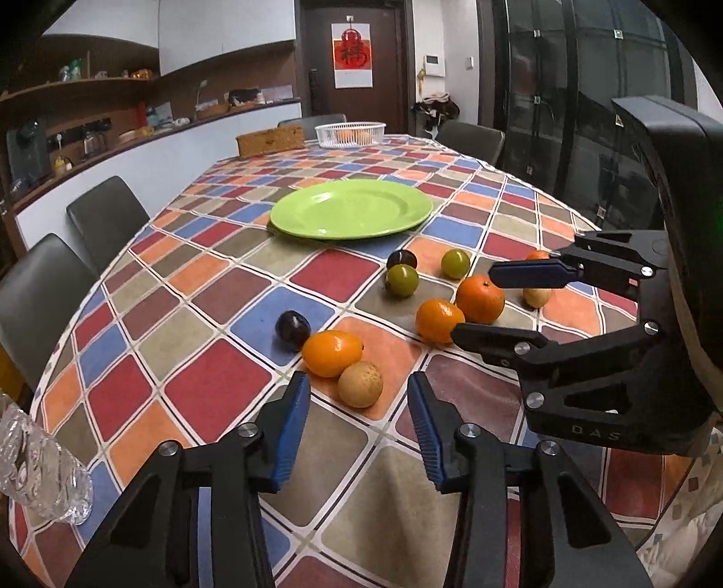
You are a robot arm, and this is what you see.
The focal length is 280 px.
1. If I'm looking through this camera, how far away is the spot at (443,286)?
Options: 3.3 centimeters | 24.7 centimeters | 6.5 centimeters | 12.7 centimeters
24.7 centimeters
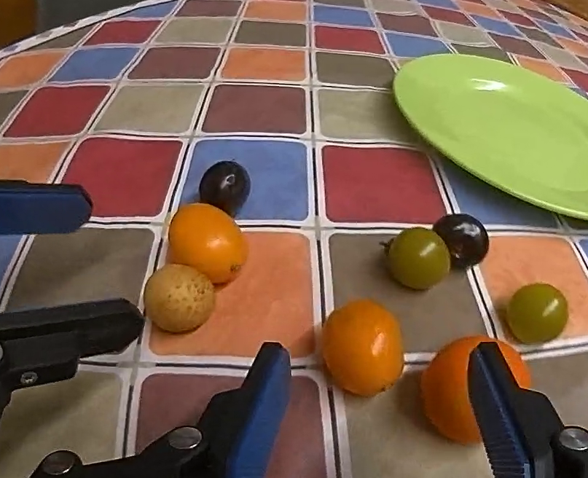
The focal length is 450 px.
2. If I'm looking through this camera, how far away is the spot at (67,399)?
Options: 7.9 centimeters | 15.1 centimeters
15.1 centimeters
